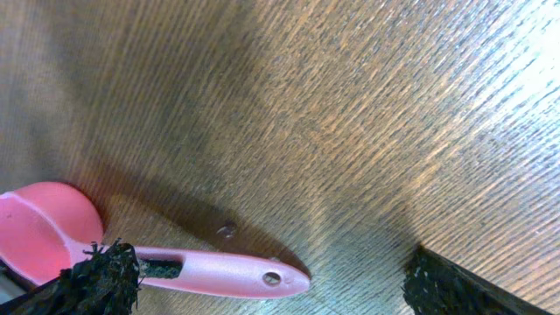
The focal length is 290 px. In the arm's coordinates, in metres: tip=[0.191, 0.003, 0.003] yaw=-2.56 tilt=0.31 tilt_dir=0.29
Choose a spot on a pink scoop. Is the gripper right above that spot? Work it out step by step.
Pink scoop: at (55, 223)
Where the gripper would land: (288, 235)
Error right in the image ≈ -0.093 m
Error up in the image ≈ 0.001 m
Image right, in the arm's axes = (cos(yaw), sin(yaw)) = (cos(-2.56), sin(-2.56)) = (-0.836, -0.549)
Image up, in the arm's axes = (-sin(yaw), cos(yaw)) = (0.549, -0.836)
Move = error right × image right + error up × image up = -0.093 × (-0.836, -0.549) + 0.001 × (0.549, -0.836) = (0.078, 0.050) m
New position = tip + move = (0.191, 0.003) + (0.078, 0.050) = (0.269, 0.053) m
Distance to move = √(0.078² + 0.050²) = 0.093 m
Lined up (within 0.02 m)? 0.093 ≥ 0.02, so no
